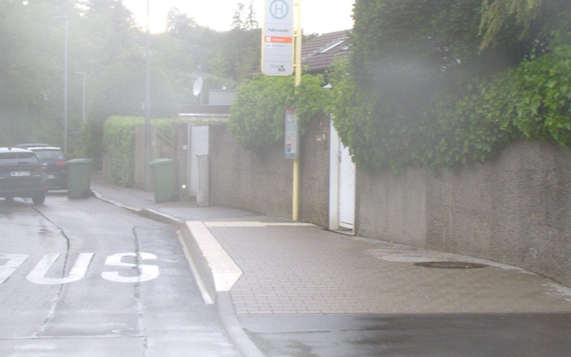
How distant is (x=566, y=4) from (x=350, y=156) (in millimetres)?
7028

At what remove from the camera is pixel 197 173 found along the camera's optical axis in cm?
3318

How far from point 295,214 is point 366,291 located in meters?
10.9

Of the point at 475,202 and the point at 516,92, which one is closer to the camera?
the point at 516,92

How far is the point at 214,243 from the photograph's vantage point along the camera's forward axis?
16.8 m

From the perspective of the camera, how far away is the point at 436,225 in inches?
640

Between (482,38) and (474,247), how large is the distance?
257 cm

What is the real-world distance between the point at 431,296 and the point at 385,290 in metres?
0.42

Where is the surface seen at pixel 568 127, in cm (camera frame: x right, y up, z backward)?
(249, 45, -1186)

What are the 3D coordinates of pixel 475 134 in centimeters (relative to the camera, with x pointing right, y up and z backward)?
(204, 47, -1445)

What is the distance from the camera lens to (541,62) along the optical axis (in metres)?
15.1

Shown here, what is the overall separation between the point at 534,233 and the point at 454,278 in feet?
3.69

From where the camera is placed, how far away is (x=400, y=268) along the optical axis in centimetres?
1347

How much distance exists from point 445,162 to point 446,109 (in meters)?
0.62

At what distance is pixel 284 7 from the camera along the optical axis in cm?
2144

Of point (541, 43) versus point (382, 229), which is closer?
point (541, 43)

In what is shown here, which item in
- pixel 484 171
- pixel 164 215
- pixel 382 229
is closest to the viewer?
pixel 484 171

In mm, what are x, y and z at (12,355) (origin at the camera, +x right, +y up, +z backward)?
(-1898, -1222, -9316)

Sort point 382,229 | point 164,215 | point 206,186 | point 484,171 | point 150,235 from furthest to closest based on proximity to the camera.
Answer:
point 206,186, point 164,215, point 150,235, point 382,229, point 484,171

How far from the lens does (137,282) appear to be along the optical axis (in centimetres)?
1378

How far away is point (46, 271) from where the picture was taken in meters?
15.0

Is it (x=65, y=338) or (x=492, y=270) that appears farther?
(x=492, y=270)

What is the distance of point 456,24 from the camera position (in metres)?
13.9
